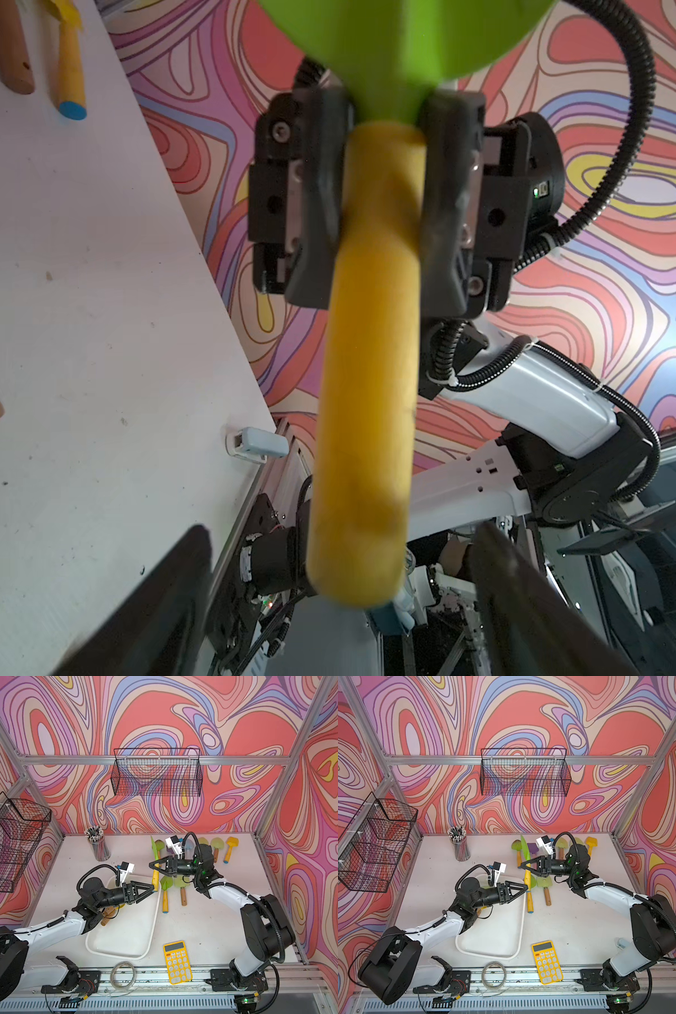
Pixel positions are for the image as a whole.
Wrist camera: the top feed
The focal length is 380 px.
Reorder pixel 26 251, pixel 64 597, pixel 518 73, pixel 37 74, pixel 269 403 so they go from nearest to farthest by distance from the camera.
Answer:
pixel 64 597 → pixel 26 251 → pixel 37 74 → pixel 518 73 → pixel 269 403

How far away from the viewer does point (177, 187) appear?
0.635m

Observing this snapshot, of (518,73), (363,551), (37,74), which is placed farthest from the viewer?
(518,73)

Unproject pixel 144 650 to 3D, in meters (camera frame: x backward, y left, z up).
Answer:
(-0.064, 0.033, -0.049)

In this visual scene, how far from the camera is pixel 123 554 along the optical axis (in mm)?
305

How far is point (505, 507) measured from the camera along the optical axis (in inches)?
15.42

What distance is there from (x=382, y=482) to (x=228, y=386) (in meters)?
0.498

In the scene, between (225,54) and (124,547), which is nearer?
(124,547)

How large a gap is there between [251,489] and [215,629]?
17.2 cm

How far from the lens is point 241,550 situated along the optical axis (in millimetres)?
443

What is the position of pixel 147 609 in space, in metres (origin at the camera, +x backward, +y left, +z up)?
(-0.068, 0.034, -0.045)

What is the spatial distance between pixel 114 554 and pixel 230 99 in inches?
23.43

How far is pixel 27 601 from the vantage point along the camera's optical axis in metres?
0.233

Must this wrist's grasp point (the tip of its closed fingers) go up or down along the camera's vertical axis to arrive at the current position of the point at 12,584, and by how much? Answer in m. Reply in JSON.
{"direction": "down", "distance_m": 0.088}

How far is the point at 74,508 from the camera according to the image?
0.278m

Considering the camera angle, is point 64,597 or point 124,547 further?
point 124,547

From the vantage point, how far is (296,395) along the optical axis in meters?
0.716

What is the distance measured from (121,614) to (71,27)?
0.566 metres

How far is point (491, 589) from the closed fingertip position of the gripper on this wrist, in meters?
0.035

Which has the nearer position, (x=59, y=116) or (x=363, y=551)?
(x=363, y=551)

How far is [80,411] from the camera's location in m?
0.308

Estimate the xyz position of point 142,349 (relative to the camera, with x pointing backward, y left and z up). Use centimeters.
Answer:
(-40.2, 20.6, -1.1)

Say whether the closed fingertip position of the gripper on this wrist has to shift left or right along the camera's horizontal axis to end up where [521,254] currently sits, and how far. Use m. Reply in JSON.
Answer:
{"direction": "right", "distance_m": 0.072}

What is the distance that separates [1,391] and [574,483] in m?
0.472

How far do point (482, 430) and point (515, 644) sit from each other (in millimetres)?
682

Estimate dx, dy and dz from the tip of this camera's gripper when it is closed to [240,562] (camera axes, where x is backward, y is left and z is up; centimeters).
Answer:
(-33.7, 11.2, -18.8)

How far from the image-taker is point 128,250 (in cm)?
43.3
